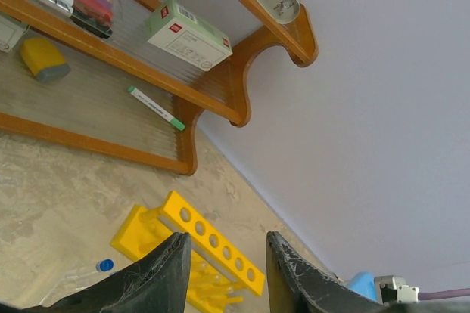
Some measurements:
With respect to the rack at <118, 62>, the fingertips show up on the right side of the frame.
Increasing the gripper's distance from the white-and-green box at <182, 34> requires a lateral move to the right.
